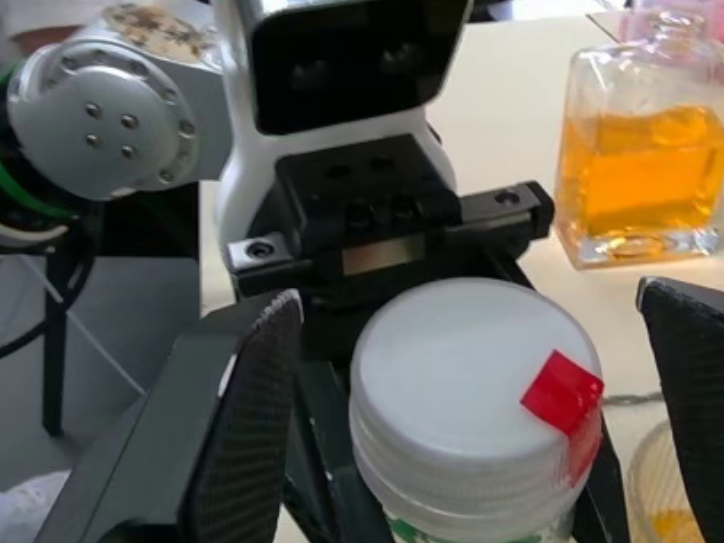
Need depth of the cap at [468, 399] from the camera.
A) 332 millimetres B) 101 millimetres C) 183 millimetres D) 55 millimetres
B)
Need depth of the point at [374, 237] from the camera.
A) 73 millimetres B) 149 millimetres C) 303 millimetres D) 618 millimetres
B)
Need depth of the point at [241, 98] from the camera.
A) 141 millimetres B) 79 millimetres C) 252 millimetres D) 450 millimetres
A)
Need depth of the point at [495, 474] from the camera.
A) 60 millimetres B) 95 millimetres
B)
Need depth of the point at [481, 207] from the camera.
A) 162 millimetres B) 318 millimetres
A)
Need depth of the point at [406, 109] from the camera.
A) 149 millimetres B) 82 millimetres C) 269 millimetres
A)
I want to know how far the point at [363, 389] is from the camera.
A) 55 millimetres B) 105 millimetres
B)
